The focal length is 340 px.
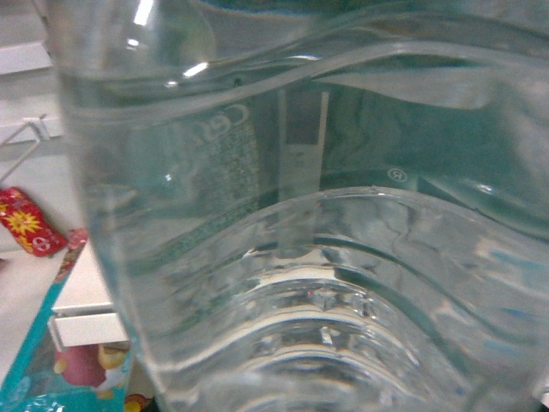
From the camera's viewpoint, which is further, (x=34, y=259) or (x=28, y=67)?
(x=34, y=259)

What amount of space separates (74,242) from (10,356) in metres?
0.220

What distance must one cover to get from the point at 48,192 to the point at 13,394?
0.336 meters

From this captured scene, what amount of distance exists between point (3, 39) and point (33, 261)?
1.391 feet

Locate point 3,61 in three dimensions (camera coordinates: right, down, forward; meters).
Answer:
(-0.364, -0.200, 0.447)

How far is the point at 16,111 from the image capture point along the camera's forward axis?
1.685ft

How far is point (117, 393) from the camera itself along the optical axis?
0.444 m

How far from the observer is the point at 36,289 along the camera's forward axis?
2.063 ft

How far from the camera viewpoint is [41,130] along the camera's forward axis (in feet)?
1.676

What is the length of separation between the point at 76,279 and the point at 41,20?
0.363 meters

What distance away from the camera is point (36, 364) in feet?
1.584

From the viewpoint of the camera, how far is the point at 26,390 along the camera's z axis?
0.459 m

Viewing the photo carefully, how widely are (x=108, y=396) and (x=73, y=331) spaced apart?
20.3 cm

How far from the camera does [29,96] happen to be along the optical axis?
50.2 cm

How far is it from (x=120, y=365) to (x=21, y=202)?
14.92 inches

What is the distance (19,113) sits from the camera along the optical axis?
516 mm

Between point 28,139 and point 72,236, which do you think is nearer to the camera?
point 28,139

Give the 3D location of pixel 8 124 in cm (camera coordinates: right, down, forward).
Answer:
(-41.1, -13.4, 51.1)

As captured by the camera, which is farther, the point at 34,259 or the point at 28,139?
the point at 34,259

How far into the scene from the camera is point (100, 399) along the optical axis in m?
0.437

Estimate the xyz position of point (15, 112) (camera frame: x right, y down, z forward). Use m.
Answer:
(-0.403, -0.153, 0.514)
